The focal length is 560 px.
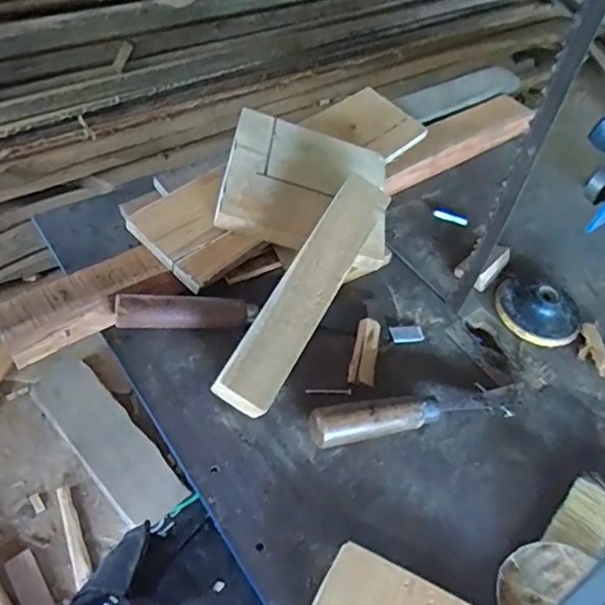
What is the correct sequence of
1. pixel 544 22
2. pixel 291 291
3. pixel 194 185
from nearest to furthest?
1. pixel 291 291
2. pixel 194 185
3. pixel 544 22

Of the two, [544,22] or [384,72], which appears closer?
[384,72]

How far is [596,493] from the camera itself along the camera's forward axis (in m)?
0.46

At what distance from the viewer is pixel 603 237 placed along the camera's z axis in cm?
70.2

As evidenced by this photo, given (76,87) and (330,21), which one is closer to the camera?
(76,87)

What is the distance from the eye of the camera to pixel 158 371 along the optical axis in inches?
19.91

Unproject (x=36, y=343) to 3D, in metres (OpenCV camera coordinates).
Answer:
(-0.234, 0.036, 0.491)

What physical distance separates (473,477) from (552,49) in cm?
213.4

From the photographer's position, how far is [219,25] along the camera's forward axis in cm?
147.5

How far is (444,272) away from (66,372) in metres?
0.95

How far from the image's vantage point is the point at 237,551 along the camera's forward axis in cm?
42.0

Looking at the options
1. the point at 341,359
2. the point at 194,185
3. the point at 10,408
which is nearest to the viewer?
the point at 341,359

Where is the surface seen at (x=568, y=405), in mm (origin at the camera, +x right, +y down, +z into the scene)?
(260, 101, 546)

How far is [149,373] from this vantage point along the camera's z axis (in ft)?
1.65

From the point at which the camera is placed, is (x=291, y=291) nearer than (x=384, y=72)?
Yes

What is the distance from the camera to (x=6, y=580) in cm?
103.7

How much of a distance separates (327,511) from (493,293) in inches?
12.24

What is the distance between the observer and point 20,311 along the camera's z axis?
1.628 feet

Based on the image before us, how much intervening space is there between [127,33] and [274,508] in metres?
1.35

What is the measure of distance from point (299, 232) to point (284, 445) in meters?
0.21

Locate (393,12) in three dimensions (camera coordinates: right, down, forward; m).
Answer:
(0.284, -0.901, 1.728)

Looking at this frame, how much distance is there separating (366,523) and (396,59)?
5.395 feet

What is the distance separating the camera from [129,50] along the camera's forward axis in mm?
1429
